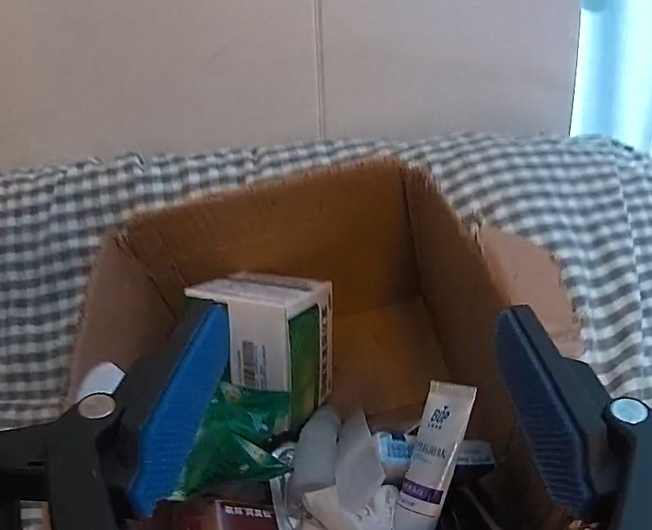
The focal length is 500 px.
Query: Estimate the distance from the camera to the surface at (65, 436). Use centimeters. No need to be exact.
Result: 8 centimeters
Query: Give an estimate of the distance between the surface at (231, 60) and the surface at (565, 311). Use centimeters. No need to be exact.
Result: 41 centimeters
Query: camera to the surface at (356, 230) distance pls
Use centimeters. No need to be exact.
Result: 37 centimeters
Query: does the camera sit more than 8.9 centimeters from the surface at (565, 311)
Write 1 for yes and 0 for no.
Result: 1
